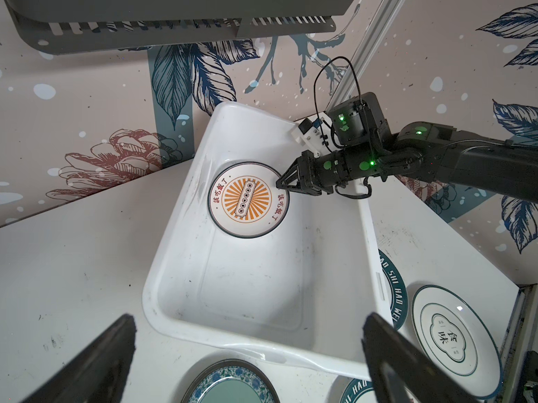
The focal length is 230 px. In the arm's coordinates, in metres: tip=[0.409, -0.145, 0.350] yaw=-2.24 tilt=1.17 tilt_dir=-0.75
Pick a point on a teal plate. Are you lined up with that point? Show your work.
Teal plate: at (232, 382)
Going straight down, the gripper lands at: (201, 380)
Error right in the image ≈ 0.047 m
Error up in the image ≈ -0.001 m
Image right, in the arm's axes = (cos(yaw), sin(yaw)) = (cos(-2.24), sin(-2.24)) = (-0.620, -0.784)
Image up, in the arm's axes = (-sin(yaw), cos(yaw)) = (0.784, -0.620)
Move = error right × image right + error up × image up = 0.047 × (-0.620, -0.784) + (-0.001) × (0.784, -0.620) = (-0.030, -0.036) m
Target = tip + move = (0.409, -0.145) + (-0.030, -0.036) = (0.379, -0.181) m
Length of the move = √((-0.030)² + (-0.036)²) = 0.047 m
Lined up (within 0.02 m)? 0.047 ≥ 0.02, so no
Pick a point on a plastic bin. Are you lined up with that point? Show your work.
Plastic bin: at (278, 295)
Going straight down, the gripper lands at: (201, 380)
Error right in the image ≈ 0.129 m
Error up in the image ≈ 0.119 m
Image right, in the arm's axes = (cos(yaw), sin(yaw)) = (cos(-2.24), sin(-2.24)) = (-0.620, -0.784)
Image up, in the arm's axes = (-sin(yaw), cos(yaw)) = (0.784, -0.620)
Move = error right × image right + error up × image up = 0.129 × (-0.620, -0.784) + 0.119 × (0.784, -0.620) = (0.013, -0.175) m
Target = tip + move = (0.409, -0.145) + (0.013, -0.175) = (0.422, -0.320) m
Length of the move = √(0.013² + (-0.175)²) = 0.175 m
Lined up (within 0.02 m)? 0.175 ≥ 0.02, so no
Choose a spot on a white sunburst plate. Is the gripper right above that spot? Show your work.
White sunburst plate: at (248, 205)
Going straight down, the gripper lands at: (201, 380)
Error right in the image ≈ 0.067 m
Error up in the image ≈ 0.284 m
Image right, in the arm's axes = (cos(yaw), sin(yaw)) = (cos(-2.24), sin(-2.24)) = (-0.620, -0.784)
Image up, in the arm's axes = (-sin(yaw), cos(yaw)) = (0.784, -0.620)
Move = error right × image right + error up × image up = 0.067 × (-0.620, -0.784) + 0.284 × (0.784, -0.620) = (0.181, -0.229) m
Target = tip + move = (0.409, -0.145) + (0.181, -0.229) = (0.590, -0.374) m
Length of the move = √(0.181² + (-0.229)²) = 0.292 m
Lined up (within 0.02 m)? 0.292 ≥ 0.02, so no
